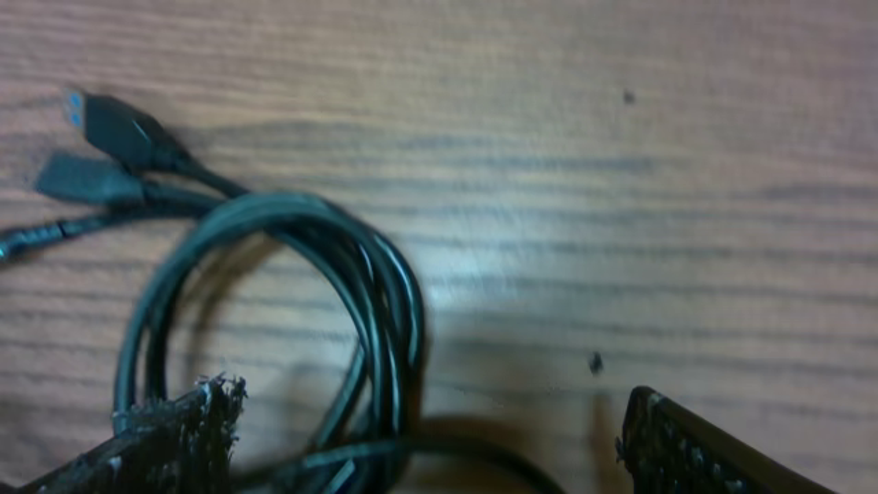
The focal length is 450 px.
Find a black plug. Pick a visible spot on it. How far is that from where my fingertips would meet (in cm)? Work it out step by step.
Where the fingertips would meet: at (434, 408), depth ≈ 9.5 cm
Black plug: at (124, 131), depth ≈ 14.1 cm
Ahead = object depth - fingertip depth = 14.1 - 9.5 = 4.6 cm
Right of the fingertips ≈ -10.0 cm
Down from the fingertips ≈ -7.1 cm
Total distance = sqrt(ahead^2 + right^2 + down^2) = sqrt(4.6^2 + (-10.0)^2 + (-7.1)^2) = 13.1 cm
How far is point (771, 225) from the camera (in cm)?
12.6
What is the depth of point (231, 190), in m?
0.138
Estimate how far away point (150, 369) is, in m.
0.126
